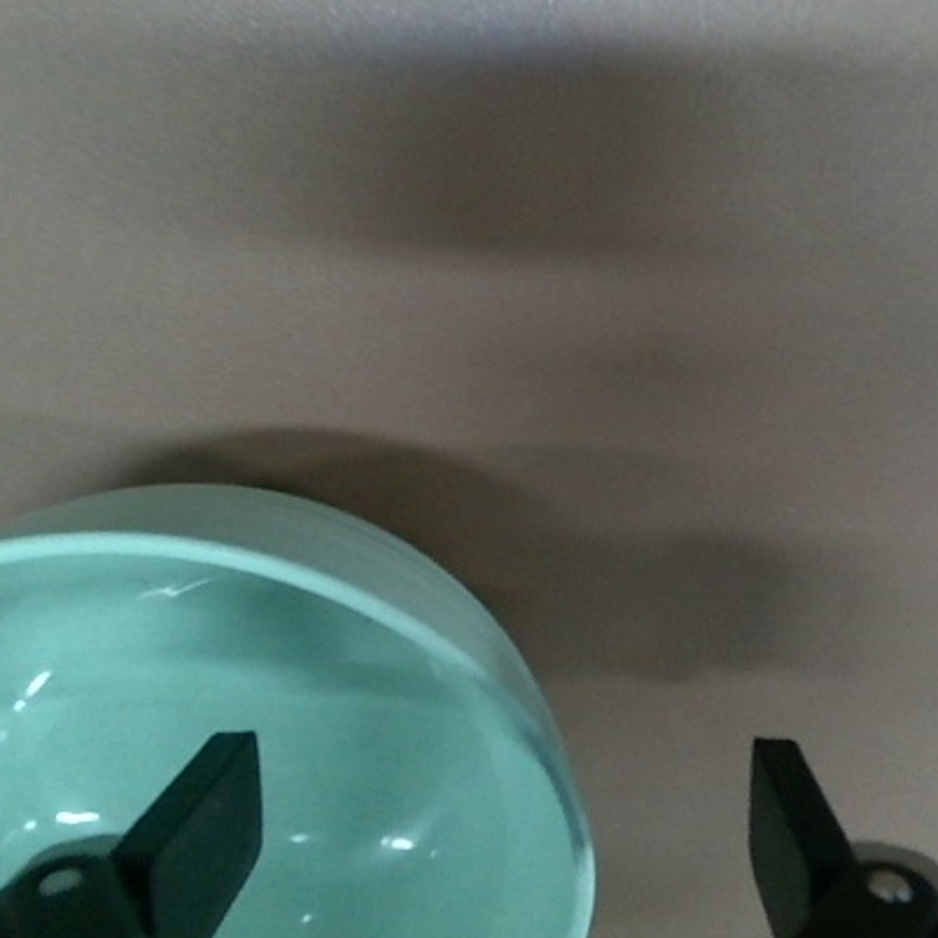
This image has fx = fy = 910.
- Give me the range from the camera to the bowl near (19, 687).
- About 6.8 inches from the camera.
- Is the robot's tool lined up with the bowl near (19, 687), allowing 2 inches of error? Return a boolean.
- false
